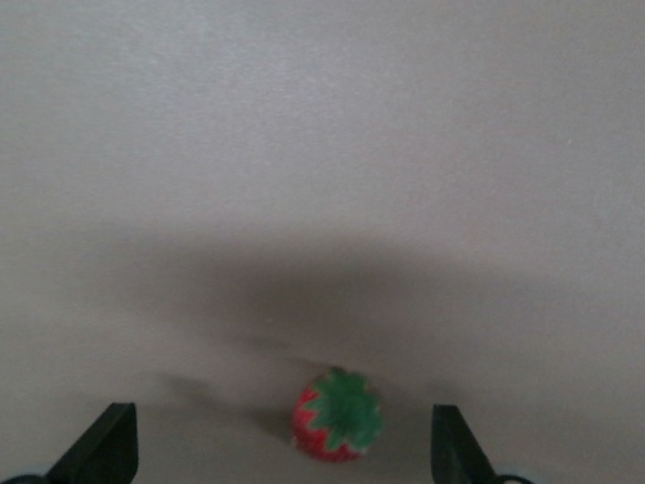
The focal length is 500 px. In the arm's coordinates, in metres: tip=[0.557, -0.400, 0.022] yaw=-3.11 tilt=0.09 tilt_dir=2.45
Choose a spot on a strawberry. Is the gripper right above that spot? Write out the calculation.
Strawberry: at (336, 417)
Spot straight below the gripper: (285, 380)
Gap right in the picture ≈ 0.017 m
Gap up in the picture ≈ -0.007 m
Picture right, in the arm's axes = (cos(yaw), sin(yaw)) = (cos(-3.11), sin(-3.11)) = (-1.000, -0.032)
Picture up, in the arm's axes = (-sin(yaw), cos(yaw)) = (0.032, -1.000)
Move = gap right * picture right + gap up * picture up = 0.017 * (-1.000, -0.032) + (-0.007) * (0.032, -1.000) = (-0.017, 0.006) m
Goal = tip + move = (0.557, -0.400) + (-0.017, 0.006) = (0.540, -0.394) m
Length of the move = sqrt((-0.017)^2 + 0.006^2) = 0.018 m
Lined up (within 0.02 m)? 0.018 < 0.02, so yes
